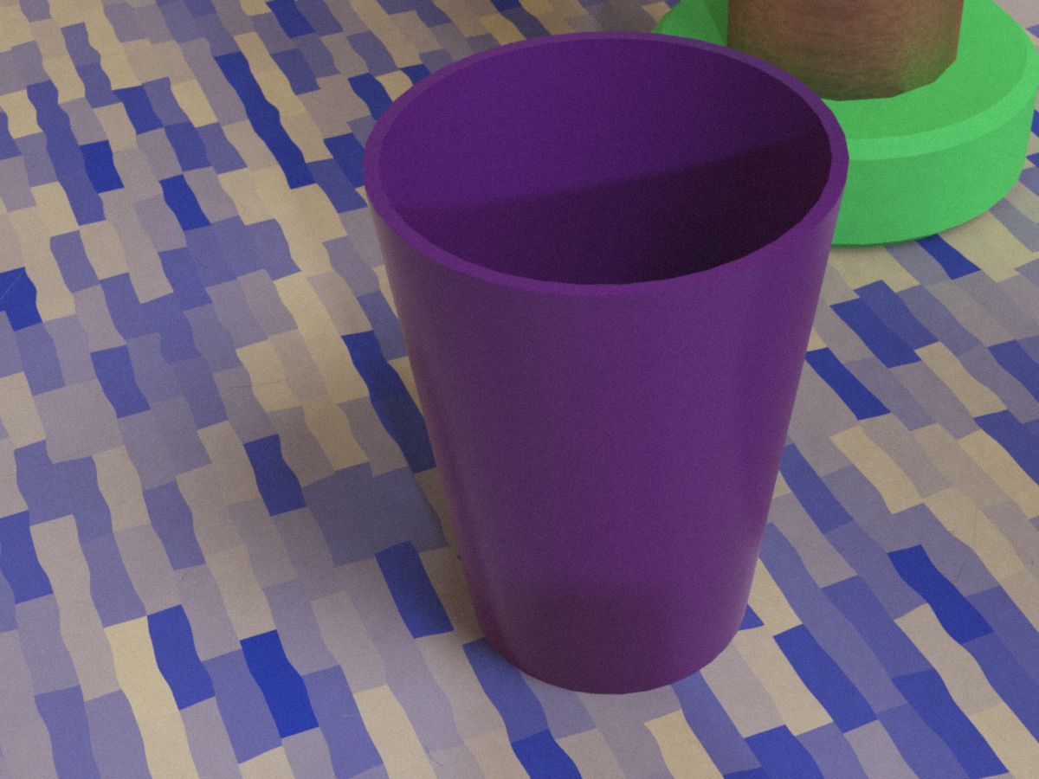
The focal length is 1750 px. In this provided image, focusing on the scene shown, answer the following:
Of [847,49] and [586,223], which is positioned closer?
[586,223]

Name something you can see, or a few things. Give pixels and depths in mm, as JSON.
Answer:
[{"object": "cup", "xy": [607, 389], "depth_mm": 297}]

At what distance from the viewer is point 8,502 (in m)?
0.417

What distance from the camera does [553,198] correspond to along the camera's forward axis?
363 millimetres

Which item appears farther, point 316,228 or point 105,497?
point 316,228

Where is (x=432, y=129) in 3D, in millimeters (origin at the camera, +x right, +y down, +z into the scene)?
(-17, -50, 337)

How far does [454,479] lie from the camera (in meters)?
0.338

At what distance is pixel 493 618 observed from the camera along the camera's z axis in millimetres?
365

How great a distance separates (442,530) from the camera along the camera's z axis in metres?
0.403

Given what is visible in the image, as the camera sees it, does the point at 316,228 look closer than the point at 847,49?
No

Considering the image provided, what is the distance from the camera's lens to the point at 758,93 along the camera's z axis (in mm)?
336

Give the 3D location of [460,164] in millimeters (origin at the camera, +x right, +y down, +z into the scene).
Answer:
(-12, -45, 347)

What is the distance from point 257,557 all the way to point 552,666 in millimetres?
79

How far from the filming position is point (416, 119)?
1.090ft

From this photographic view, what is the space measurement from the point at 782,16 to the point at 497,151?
5.69 inches

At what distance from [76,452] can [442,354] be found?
15.5 cm

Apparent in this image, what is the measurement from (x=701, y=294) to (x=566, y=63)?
0.082 m

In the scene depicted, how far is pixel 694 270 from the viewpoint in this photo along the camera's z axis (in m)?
0.366
